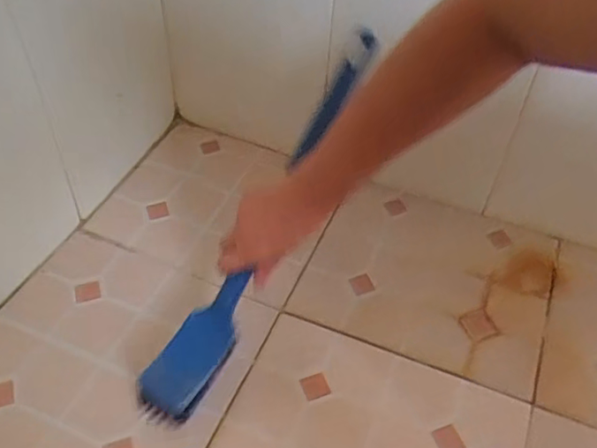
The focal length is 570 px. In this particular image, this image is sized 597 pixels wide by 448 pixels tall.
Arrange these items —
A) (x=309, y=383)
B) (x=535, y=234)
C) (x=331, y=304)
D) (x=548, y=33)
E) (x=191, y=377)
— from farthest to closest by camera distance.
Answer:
(x=535, y=234), (x=331, y=304), (x=309, y=383), (x=191, y=377), (x=548, y=33)

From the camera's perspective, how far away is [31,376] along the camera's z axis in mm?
612

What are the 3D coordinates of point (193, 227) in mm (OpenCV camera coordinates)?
(-143, 5, 776)

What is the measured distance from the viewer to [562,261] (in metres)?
0.744

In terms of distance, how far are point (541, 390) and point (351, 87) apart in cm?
38.5

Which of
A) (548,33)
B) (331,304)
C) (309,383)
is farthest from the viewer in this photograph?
(331,304)

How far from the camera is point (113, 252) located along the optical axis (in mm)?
730

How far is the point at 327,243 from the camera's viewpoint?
745 mm

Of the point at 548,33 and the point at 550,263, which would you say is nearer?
the point at 548,33

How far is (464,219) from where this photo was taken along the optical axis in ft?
2.634

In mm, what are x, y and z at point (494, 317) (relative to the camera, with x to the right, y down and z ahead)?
(239, 113, 692)

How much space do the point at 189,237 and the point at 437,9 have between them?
46.6cm

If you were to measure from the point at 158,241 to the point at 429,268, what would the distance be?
1.178ft

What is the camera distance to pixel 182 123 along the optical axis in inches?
34.79

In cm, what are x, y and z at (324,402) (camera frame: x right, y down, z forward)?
(2.8, 19.3, 61.6)

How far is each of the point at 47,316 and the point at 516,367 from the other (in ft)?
1.766

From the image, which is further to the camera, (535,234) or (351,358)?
(535,234)

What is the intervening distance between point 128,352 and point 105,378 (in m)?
0.036

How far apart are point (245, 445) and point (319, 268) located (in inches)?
9.45

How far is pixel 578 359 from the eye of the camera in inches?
25.45

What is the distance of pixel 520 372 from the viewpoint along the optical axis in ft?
2.087

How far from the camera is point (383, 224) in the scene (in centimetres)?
78.9

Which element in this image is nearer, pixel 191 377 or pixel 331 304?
pixel 191 377
